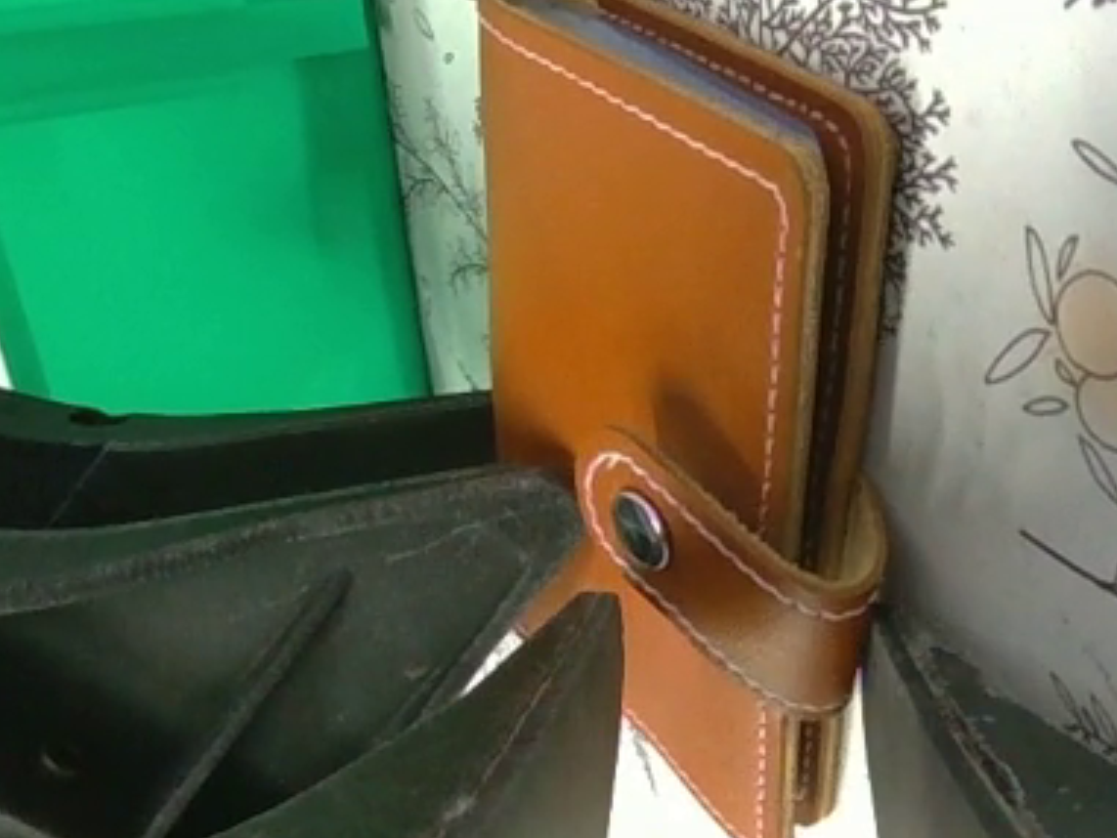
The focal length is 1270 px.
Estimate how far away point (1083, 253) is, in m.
0.11
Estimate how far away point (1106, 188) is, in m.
0.10
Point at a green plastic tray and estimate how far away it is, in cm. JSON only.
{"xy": [130, 16], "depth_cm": 21.0}
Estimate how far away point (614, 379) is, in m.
0.16
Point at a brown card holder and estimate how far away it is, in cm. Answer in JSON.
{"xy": [690, 168], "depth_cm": 13.3}
